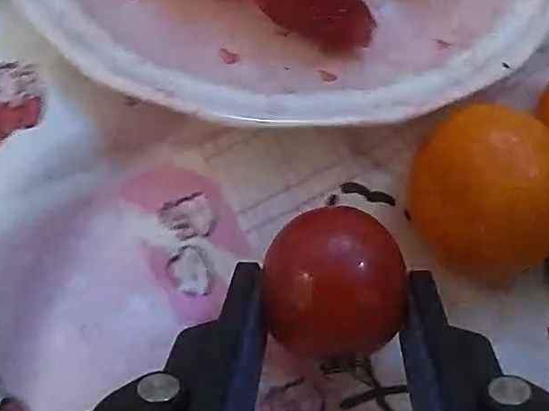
Operator: The red tomato near (335,275): how wide? (in centimetres)
Robot: about 2.9 cm
Operator: Camera distance of the red tomato near (335,275)? (in centimetres)
Robot: about 10.4 cm
